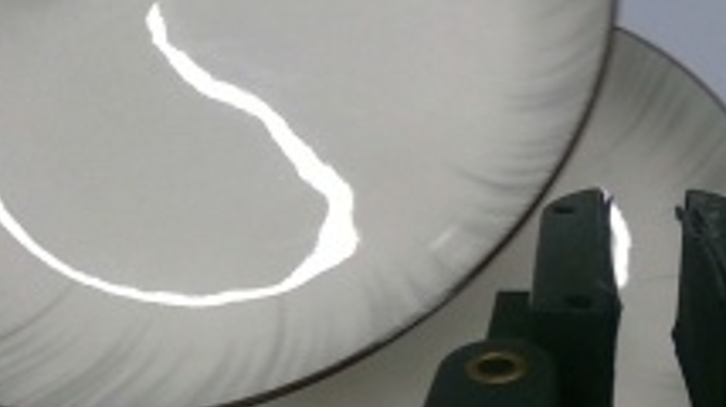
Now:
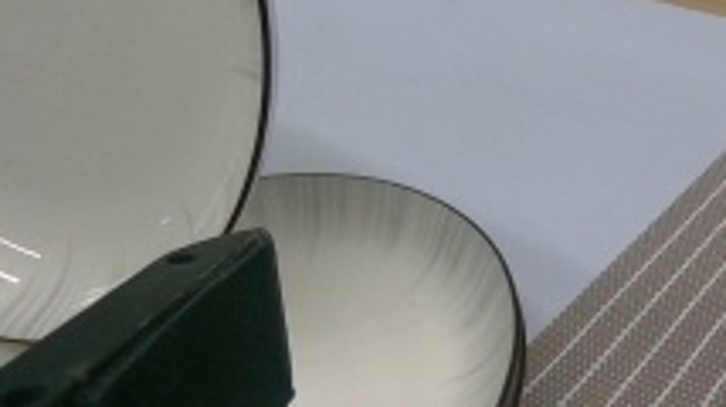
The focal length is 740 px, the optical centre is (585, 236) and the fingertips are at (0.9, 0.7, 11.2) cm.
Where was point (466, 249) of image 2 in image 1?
[723, 143]
